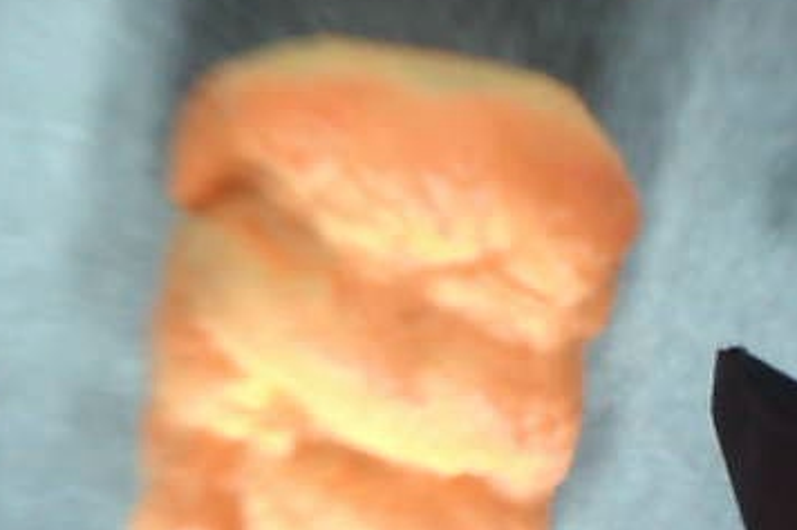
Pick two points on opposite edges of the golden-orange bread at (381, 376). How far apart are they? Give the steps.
Actual size ≈ 5.6 cm
Edge pixels: (154, 351), (583, 399)
Size in pixels = √((583 - 154)² + (399 - 351)²) = 432 px
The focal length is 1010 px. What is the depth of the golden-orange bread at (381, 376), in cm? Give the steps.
Distance from the camera = focal length × actual size / size in pixels = 1010 × 5.6 / 432 = 13.1 cm
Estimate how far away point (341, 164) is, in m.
0.120
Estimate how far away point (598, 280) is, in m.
0.122
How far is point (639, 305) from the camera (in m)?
0.155
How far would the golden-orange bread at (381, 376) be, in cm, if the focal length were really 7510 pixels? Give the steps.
Distance from the camera = focal length × actual size / size in pixels = 7510 × 5.6 / 432 = 97.4 cm
